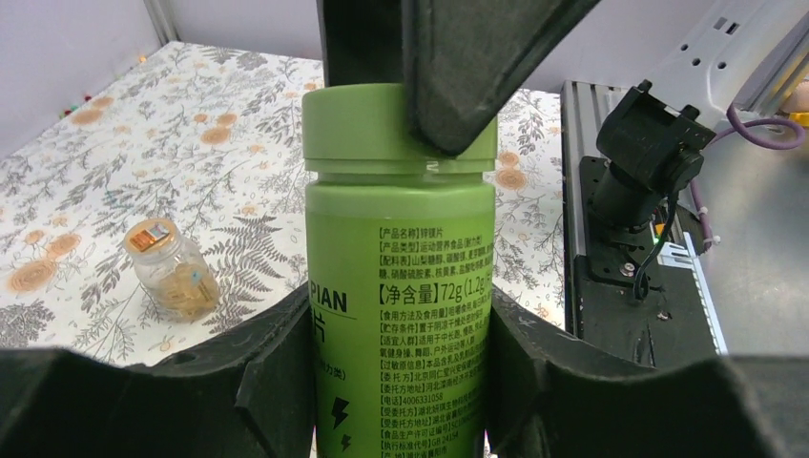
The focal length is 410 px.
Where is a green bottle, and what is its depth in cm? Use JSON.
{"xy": [400, 285], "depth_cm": 8.9}
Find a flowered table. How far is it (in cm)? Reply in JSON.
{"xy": [114, 172], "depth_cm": 51.2}
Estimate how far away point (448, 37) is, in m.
0.072
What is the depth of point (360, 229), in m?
0.087
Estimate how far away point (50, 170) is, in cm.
51.1
